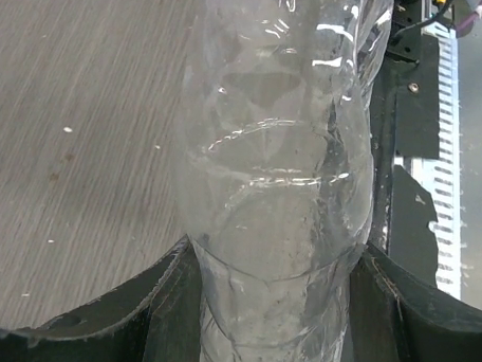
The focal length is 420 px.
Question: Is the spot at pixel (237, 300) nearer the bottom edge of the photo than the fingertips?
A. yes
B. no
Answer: A

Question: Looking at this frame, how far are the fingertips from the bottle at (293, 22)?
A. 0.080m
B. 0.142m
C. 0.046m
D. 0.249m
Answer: A

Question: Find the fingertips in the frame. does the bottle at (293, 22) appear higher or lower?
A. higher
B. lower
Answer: A

